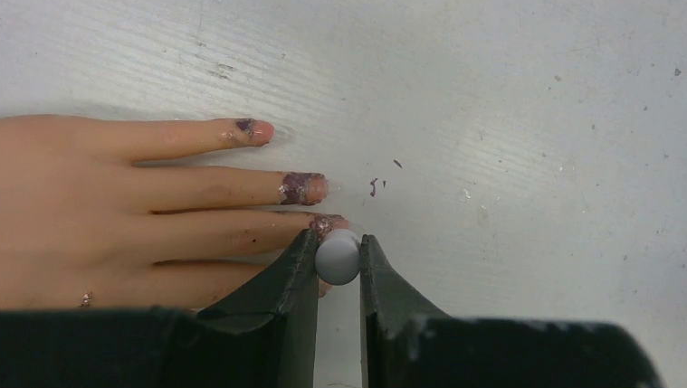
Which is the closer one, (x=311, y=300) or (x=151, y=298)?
(x=311, y=300)

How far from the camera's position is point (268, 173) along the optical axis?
156 millimetres

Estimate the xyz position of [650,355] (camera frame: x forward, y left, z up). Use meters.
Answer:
(0.245, -0.199, -0.105)

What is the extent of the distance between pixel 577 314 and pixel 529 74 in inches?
5.56

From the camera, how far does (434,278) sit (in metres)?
0.197

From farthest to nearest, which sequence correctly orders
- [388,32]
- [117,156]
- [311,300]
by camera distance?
[388,32] > [117,156] > [311,300]

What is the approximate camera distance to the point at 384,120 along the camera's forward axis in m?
0.182

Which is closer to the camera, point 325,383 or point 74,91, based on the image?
point 74,91

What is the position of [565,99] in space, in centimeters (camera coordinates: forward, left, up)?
(20.7, -12.0, 5.1)

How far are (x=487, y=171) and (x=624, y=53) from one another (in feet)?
0.358

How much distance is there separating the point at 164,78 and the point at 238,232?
2.71 inches

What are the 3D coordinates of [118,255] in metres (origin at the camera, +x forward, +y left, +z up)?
(0.126, 0.072, -0.020)

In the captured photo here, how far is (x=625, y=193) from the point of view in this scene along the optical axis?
0.737 ft

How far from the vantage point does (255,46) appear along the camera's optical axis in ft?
0.538

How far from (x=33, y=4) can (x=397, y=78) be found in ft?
0.469

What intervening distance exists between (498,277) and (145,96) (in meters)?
0.189

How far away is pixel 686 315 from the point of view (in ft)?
0.819

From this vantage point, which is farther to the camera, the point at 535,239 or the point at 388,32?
the point at 535,239

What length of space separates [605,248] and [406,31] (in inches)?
6.74

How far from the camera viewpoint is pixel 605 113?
0.215m

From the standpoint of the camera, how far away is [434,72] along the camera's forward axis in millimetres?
186

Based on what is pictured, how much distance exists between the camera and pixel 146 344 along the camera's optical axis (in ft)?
0.108

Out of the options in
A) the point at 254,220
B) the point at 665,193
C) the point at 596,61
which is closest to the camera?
the point at 254,220
